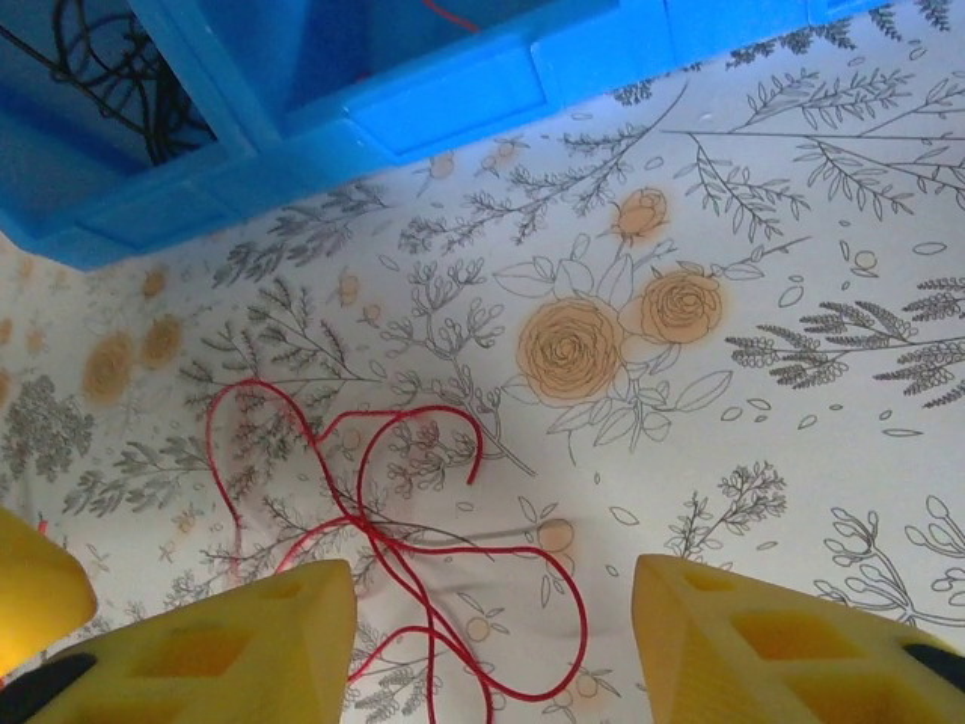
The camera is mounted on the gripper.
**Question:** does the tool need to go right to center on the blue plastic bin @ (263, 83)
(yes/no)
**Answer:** no

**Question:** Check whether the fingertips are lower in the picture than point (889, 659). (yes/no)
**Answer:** no

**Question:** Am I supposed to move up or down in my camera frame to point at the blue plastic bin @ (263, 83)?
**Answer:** up

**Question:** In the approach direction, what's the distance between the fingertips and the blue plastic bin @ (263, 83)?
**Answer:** approximately 0.169 m

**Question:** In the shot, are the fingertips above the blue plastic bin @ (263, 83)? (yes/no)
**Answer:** no

